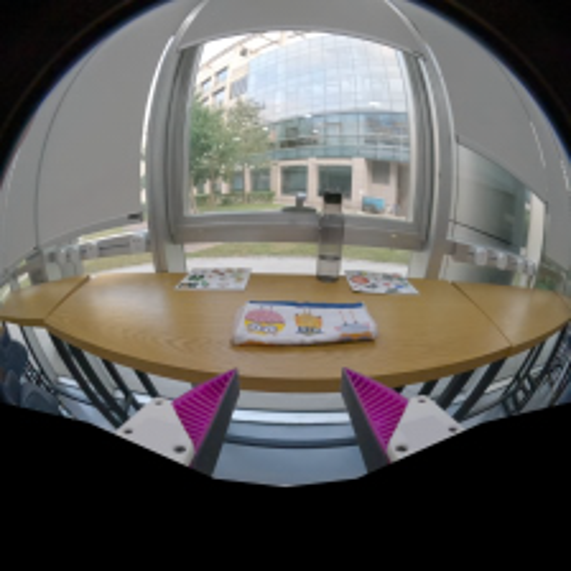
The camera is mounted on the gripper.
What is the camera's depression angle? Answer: 26 degrees
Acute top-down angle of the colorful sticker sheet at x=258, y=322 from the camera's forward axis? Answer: 88 degrees
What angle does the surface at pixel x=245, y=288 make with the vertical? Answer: 90 degrees
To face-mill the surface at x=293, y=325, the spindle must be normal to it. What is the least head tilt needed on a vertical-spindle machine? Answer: 1 degree
